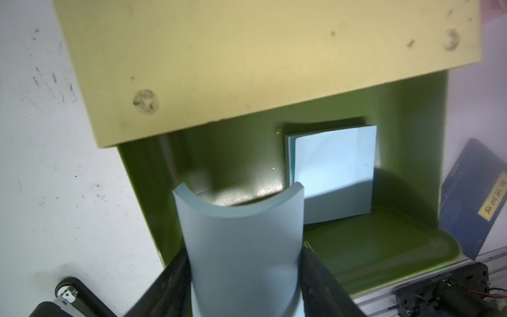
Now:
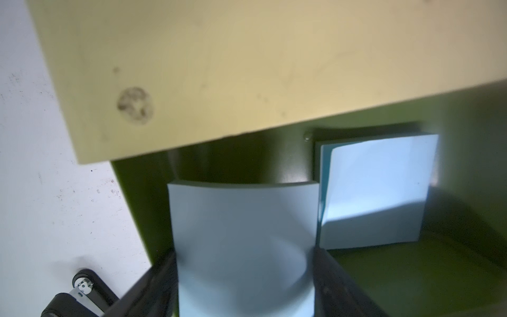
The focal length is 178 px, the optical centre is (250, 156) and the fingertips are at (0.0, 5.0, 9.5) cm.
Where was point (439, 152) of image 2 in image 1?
[379, 139]
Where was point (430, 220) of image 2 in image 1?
[377, 195]
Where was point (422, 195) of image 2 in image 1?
[369, 175]
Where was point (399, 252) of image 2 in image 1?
[356, 222]
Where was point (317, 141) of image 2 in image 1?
[286, 134]
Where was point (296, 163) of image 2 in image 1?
[270, 153]
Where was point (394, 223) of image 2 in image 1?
[351, 199]
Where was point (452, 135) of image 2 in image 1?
[387, 126]
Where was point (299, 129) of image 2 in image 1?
[271, 124]
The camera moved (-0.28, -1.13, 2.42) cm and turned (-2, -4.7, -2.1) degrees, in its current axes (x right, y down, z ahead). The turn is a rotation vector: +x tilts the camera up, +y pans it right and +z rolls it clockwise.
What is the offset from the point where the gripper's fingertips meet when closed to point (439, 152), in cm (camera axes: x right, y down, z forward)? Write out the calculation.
In image 1: (379, 139)
Lens distortion: small
Corrected for the turn = (379, 139) rotated by (2, 4.7, 2.1) degrees = (404, 137)
Shift in x = 404 - 439 = -35 px
Pixels from centre = 404 - 250 = 154 px
Depth = (focal length * move right - pixels from centre * move ahead) / shift = (178 * (-0.28) - 154 * 2.42) / (-35) = (-49.84 - 372.68) / (-35) = -422.52 / (-35) = 12.1 cm
Right of the camera = (x - centre x) * depth / focal length = (439 - 250) * 12.1 / 178 = 12.8 cm
Down from the camera = (y - centre y) * depth / focal length = (152 - 156) * 12.1 / 178 = -0.3 cm
Offset = (right, down, depth) - fingertips = (12.8, -0.3, 12.1) - (0.0, 5.0, 9.5) = (12.8, -5.3, 2.6) cm
Would the fingertips close on that exact spot? no
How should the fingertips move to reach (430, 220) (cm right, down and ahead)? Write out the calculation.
In image 1: (377, 195)
Lens distortion: small
Corrected for the turn = (377, 195) rotated by (2, 4.7, 2.1) degrees = (398, 196)
Shift in x = 398 - 430 = -32 px
Pixels from centre = 398 - 250 = 148 px
Depth = (focal length * move right - pixels from centre * move ahead) / shift = (178 * (-0.28) - 148 * 2.42) / (-32) = (-49.84 - 358.16) / (-32) = -408 / (-32) = 12.8 cm
Right of the camera ~ 13.0 cm
Down from the camera ~ 4.3 cm
Offset = (right, down, depth) - fingertips = (13.0, 4.3, 12.8) - (0.0, 5.0, 9.5) = (13.0, -0.7, 3.3) cm
Would the fingertips close on that exact spot? no
